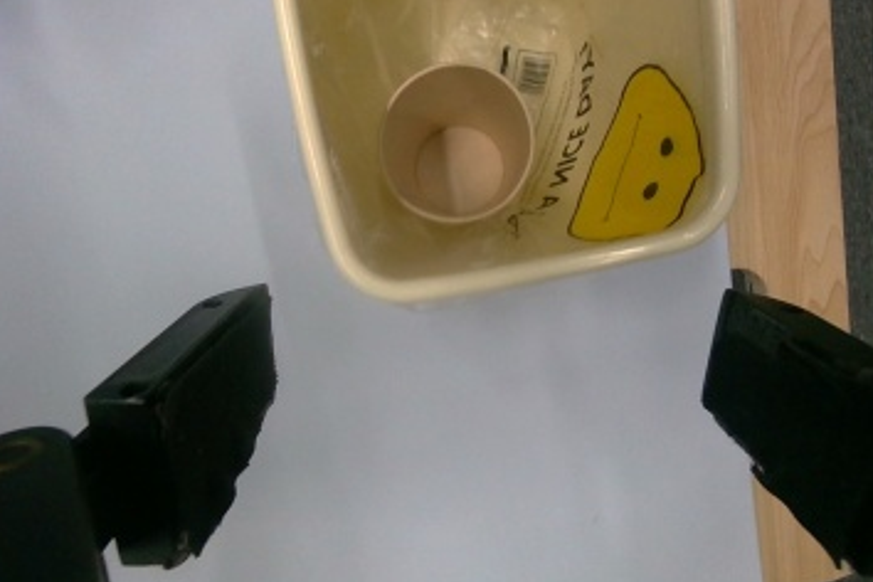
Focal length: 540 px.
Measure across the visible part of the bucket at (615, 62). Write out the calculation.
Physical size ≈ 16.0 cm
Edges: (302, 149), (738, 149)
Size in pixels = 738 - 302 = 436 px
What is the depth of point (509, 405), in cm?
36.3
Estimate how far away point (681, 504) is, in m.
0.38
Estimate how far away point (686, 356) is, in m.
0.36
